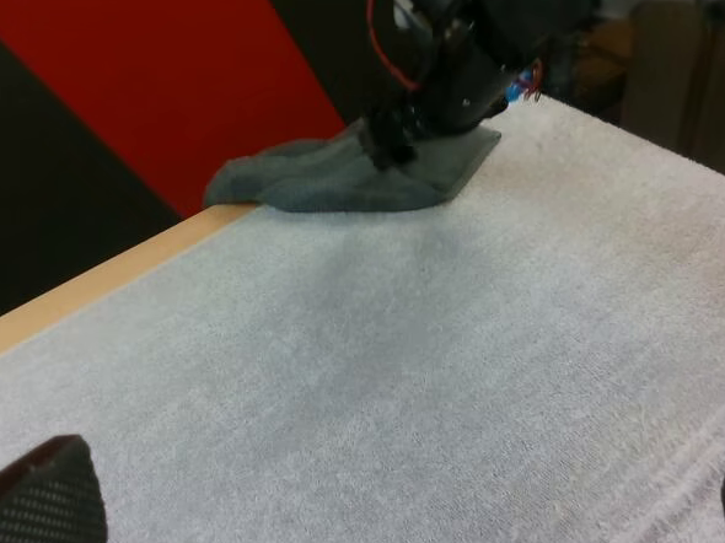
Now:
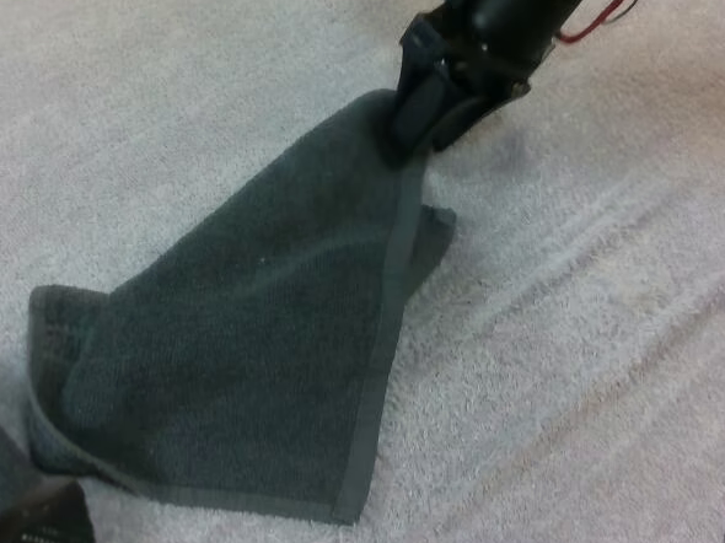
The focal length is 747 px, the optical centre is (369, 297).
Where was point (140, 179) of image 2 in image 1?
[272, 453]
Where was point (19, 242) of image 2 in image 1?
[171, 523]
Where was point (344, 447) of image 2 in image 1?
out of view
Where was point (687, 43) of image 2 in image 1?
out of view
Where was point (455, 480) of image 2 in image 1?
out of view
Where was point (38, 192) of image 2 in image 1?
[187, 474]
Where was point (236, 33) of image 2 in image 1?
[346, 311]
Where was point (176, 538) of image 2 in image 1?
out of view
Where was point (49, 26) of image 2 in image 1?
[192, 326]
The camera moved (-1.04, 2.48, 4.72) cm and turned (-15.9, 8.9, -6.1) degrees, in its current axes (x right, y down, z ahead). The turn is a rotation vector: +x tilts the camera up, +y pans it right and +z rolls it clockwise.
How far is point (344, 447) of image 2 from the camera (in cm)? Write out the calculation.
In image 1: out of view, so can't triangulate
Depth ≈ 39.7 cm
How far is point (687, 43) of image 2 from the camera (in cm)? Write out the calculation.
In image 1: out of view, so can't triangulate
Depth ≈ 56.8 cm
